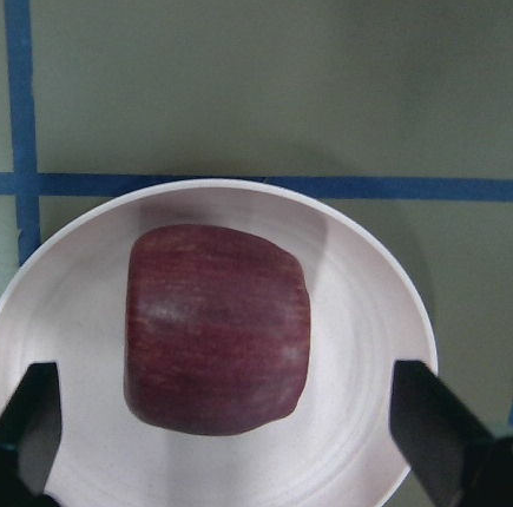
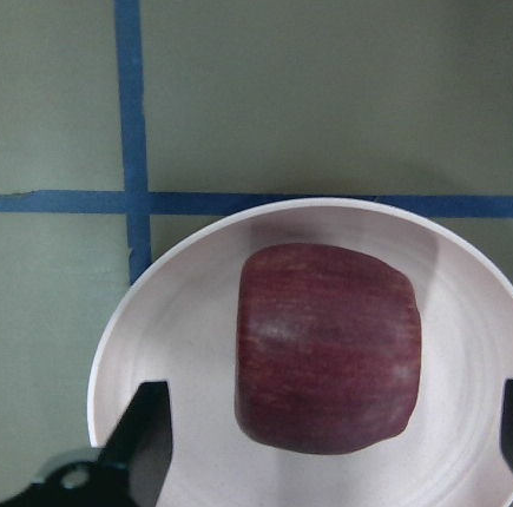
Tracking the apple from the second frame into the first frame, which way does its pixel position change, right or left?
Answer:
Left
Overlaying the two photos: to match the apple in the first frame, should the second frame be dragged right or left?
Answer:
Left
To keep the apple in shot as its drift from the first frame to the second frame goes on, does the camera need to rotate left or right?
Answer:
Right
